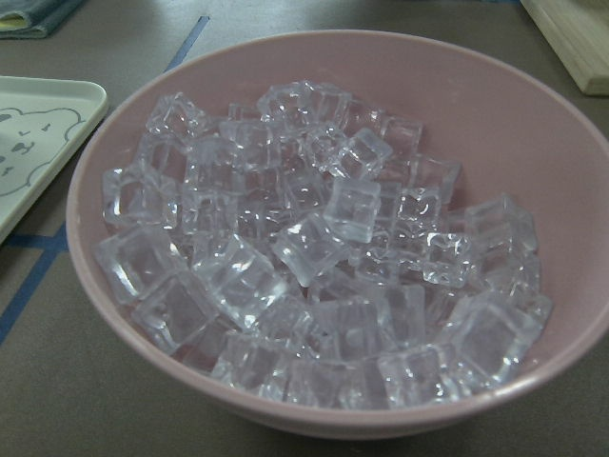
* **sensor-to-point at (561, 304) distance:** 16.1cm.
* **the point at (383, 138) distance from viewpoint:** 23.0cm.
* **depth order the point at (204, 172) vs the point at (65, 270) - farther:** The point at (65, 270).
* **the point at (470, 130) depth (from camera):** 22.6cm.
* **the point at (332, 402) depth (from camera):** 12.6cm.
* **Distance (the point at (383, 138), the point at (468, 329)):** 12.1cm.
* **camera depth of the point at (468, 329):** 14.0cm.
